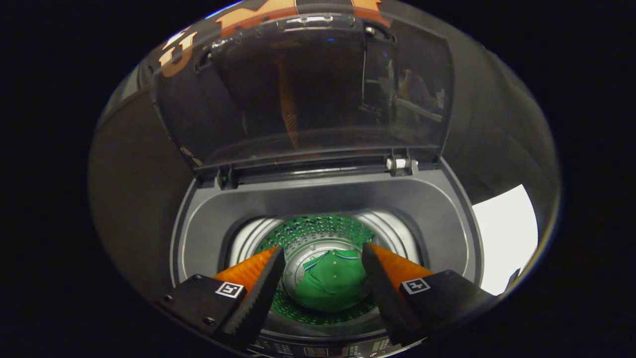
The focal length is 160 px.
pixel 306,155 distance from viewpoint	23.6 cm
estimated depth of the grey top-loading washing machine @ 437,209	16.9 cm
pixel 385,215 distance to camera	23.9 cm
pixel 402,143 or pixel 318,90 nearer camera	Pixel 318,90
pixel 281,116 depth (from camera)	19.5 cm
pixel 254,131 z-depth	20.7 cm
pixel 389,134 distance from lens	21.2 cm
